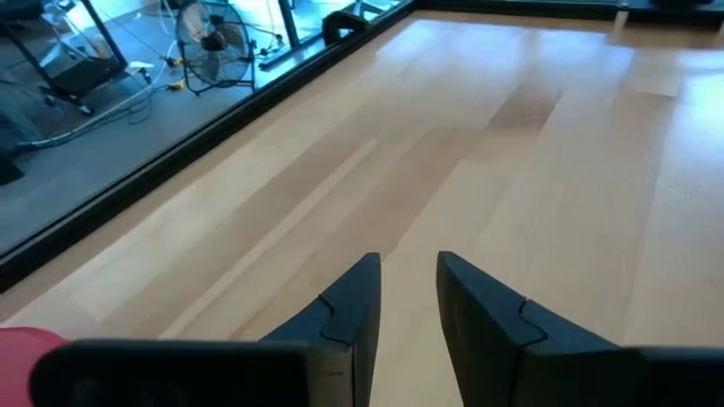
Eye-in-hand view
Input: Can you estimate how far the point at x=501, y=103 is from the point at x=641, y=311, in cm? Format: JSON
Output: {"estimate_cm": 24.6}
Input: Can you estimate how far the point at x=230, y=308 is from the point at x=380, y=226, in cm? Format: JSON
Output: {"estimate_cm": 12.0}
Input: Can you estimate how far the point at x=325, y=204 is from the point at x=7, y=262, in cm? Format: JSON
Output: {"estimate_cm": 25.1}
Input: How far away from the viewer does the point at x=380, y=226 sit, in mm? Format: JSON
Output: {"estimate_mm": 278}
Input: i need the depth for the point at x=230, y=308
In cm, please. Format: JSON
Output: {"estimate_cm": 24.4}
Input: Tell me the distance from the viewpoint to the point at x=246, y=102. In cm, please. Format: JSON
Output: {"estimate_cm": 42.9}
